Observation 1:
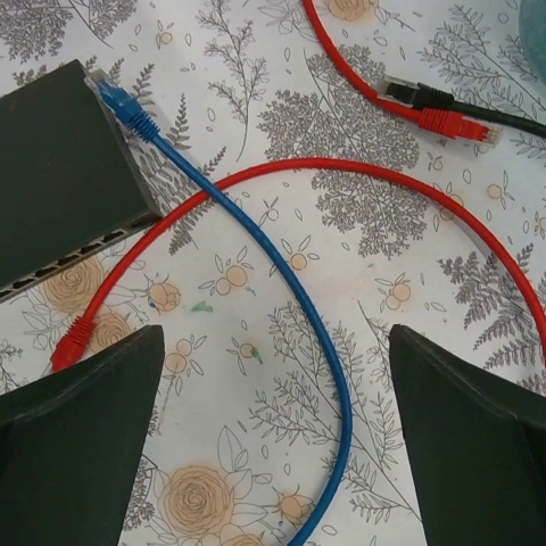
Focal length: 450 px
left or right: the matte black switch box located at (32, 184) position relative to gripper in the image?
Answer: Left.
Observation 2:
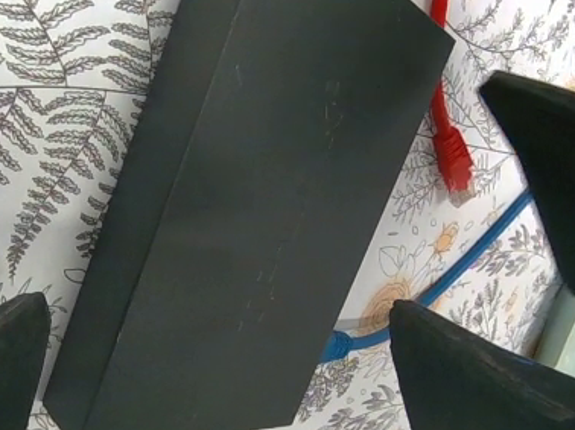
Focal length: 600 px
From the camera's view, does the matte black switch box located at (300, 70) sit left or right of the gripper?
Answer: Right.
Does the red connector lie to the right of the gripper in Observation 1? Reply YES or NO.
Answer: NO.
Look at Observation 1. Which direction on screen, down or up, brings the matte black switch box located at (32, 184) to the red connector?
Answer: Down.
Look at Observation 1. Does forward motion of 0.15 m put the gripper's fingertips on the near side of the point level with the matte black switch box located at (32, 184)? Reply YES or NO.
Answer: NO.
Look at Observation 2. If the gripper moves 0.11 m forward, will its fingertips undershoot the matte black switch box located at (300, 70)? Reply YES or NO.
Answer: NO.
